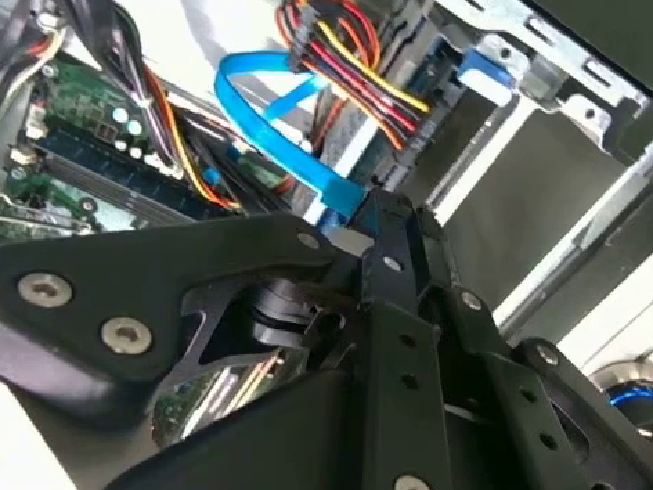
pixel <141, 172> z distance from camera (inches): 13.0
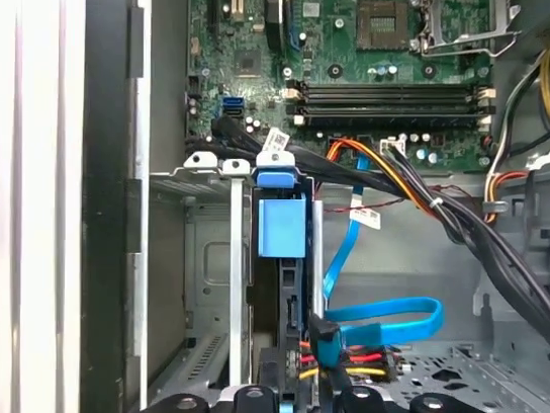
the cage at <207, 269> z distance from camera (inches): 13.3
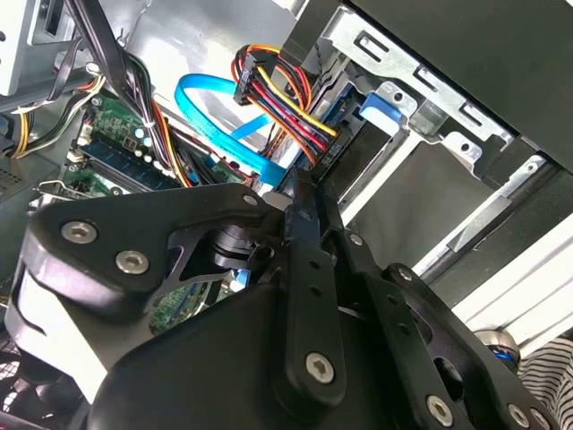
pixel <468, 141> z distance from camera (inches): 5.6
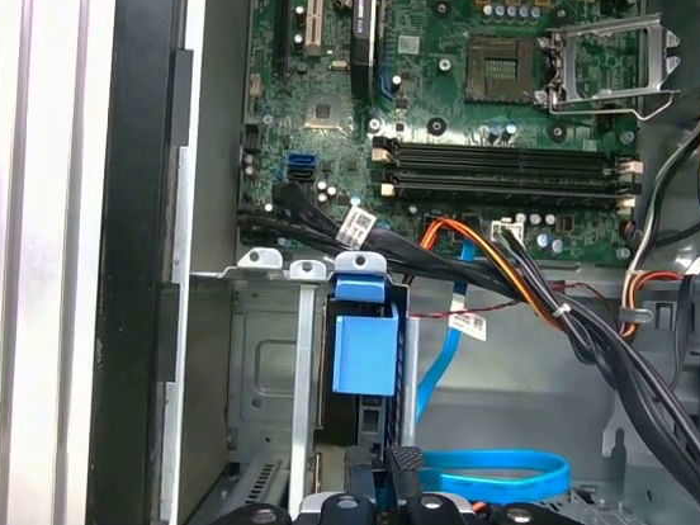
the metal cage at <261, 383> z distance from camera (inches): 12.7
